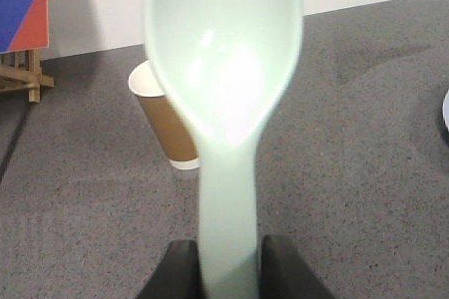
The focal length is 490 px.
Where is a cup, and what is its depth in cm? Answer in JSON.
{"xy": [172, 134], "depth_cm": 59.8}
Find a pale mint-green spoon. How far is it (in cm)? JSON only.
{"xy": [223, 11], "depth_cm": 13.3}
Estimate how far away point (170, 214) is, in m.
0.590
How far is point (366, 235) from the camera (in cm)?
51.4
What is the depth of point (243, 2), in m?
0.133
